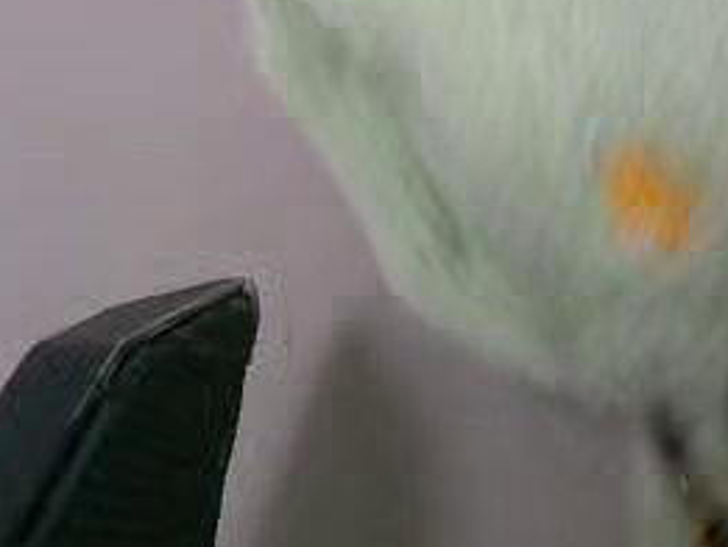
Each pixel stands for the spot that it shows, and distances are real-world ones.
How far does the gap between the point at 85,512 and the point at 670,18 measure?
55mm

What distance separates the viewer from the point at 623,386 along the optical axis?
77mm

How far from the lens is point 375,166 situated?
0.093m

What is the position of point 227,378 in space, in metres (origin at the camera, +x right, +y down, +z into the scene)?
(-0.011, 0.008, 0.091)

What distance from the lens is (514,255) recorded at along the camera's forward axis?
0.265ft

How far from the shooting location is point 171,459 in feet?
0.270

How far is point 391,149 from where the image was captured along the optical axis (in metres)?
0.091

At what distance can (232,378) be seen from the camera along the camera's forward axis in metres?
0.092

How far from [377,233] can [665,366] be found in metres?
0.029

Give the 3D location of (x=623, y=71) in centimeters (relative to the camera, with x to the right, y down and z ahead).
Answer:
(2.0, -1.5, 8.2)

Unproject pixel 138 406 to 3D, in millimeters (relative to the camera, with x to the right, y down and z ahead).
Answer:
(-15, 9, 77)

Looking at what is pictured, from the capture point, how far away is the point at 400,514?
11.4cm

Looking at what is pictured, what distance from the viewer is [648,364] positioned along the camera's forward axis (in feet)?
0.249

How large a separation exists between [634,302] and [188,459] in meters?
0.035

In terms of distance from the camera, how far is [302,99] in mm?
98
